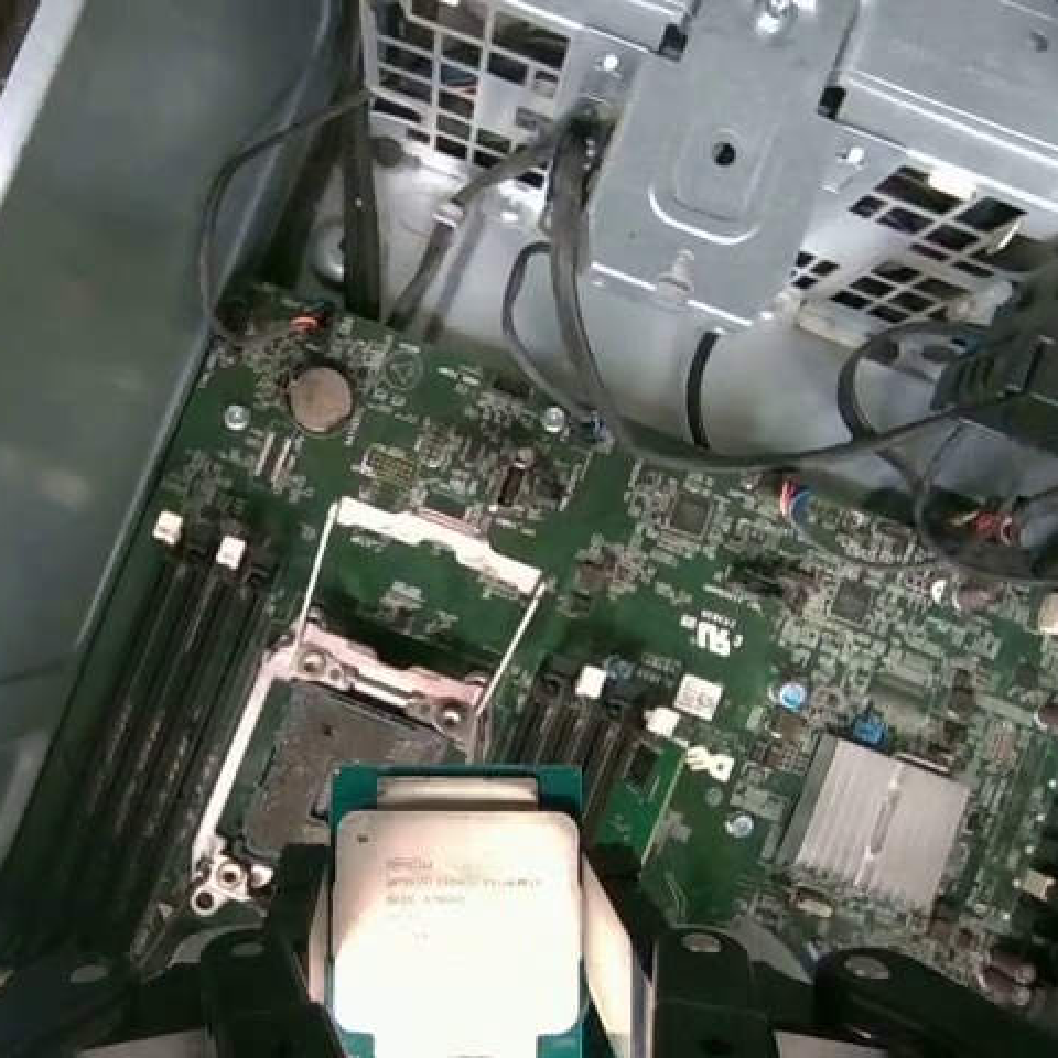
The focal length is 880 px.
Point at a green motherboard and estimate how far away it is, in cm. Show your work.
Location: (743, 651)
Edges: (164, 476), (1041, 824)
Span in the image = sqrt((1041 - 164)^2 + (824 - 476)^2) = 944 px
Physical span: about 30.0 cm
Distance = focal length * physical span / span in the image = 880 * 30.0 / 944 = 28.0 cm
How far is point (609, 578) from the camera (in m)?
0.278
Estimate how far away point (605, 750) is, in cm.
27.1
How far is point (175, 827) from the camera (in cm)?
27.3
